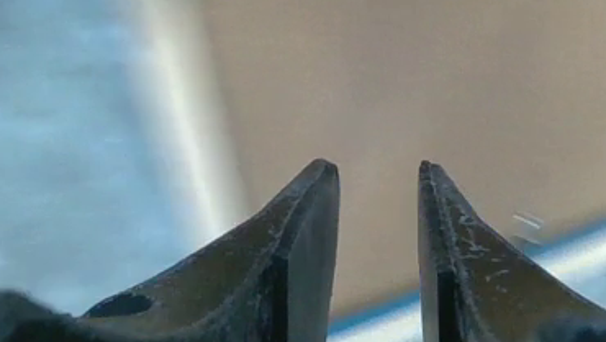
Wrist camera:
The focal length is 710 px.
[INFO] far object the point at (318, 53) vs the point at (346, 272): The point at (346, 272)
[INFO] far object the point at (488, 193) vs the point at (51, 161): The point at (488, 193)
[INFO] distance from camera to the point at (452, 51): 25.8 cm
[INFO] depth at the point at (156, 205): 25.4 cm
